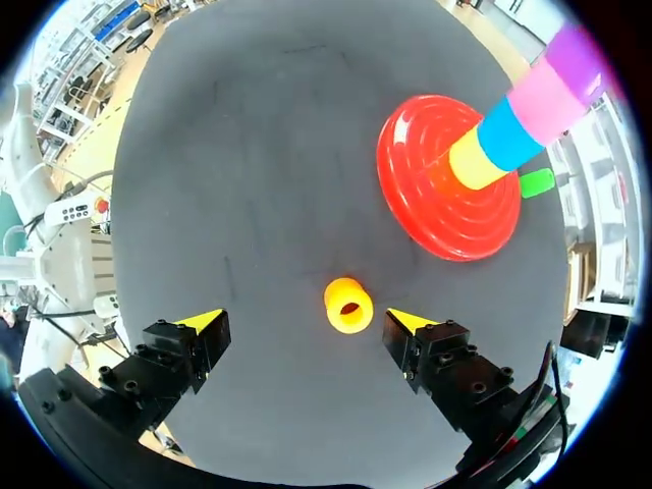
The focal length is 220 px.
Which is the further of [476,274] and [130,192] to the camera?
[130,192]

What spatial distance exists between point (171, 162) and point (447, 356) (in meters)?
0.284

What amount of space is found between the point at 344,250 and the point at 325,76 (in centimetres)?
18.9

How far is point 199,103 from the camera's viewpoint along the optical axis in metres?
0.198

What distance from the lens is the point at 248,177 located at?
0.188m

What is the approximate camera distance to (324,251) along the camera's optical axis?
0.589 feet

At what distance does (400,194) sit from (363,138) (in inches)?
2.60

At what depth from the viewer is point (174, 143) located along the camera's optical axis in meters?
0.197

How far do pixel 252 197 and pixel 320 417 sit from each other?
237 millimetres

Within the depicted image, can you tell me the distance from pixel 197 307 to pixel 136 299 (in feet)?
0.349

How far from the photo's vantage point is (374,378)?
0.556 feet

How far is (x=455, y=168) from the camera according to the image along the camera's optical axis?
0.148 meters

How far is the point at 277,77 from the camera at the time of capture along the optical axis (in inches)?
7.58

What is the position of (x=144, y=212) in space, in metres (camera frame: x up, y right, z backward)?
(0.031, -0.202, -0.197)

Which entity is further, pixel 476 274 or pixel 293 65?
pixel 293 65

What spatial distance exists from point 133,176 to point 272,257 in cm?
22.4

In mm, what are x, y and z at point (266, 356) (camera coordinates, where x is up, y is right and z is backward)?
(-112, -45, -179)

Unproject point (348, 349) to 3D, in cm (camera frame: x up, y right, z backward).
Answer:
(-10.0, 3.1, -17.3)

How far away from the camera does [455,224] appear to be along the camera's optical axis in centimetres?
15.2

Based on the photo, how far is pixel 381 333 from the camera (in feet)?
0.563
